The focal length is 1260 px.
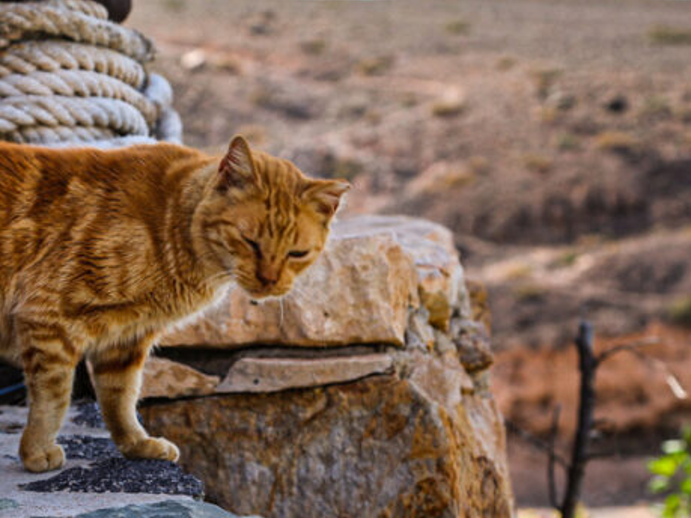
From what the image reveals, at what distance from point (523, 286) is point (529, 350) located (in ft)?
4.72

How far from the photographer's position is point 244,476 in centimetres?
308

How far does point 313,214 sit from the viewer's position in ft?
8.66

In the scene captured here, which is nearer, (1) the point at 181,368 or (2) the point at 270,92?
(1) the point at 181,368

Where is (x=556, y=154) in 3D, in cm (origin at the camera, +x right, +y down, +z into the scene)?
(313, -156, 1939)

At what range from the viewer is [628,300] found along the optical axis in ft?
51.0

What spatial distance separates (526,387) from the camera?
554 inches

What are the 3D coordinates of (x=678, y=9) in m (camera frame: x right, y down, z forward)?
(7.99, -6.03, 31.67)

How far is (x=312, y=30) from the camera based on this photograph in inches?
1067

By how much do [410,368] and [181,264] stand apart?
33.1 inches

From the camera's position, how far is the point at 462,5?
31795 mm

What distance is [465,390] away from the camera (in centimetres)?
357

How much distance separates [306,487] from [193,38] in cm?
2265

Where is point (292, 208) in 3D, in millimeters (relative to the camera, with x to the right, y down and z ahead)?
(-108, -102, 2568)

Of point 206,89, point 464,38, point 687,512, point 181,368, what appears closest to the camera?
point 181,368

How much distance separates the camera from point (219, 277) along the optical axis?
2588mm

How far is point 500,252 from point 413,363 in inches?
554

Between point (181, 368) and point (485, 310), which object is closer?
point (181, 368)

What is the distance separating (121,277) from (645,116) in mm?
19224

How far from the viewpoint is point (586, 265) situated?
16.5 metres

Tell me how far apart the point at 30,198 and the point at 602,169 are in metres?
16.9

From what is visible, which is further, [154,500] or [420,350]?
[420,350]

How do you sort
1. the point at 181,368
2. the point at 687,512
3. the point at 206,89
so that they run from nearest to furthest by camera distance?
the point at 181,368
the point at 687,512
the point at 206,89
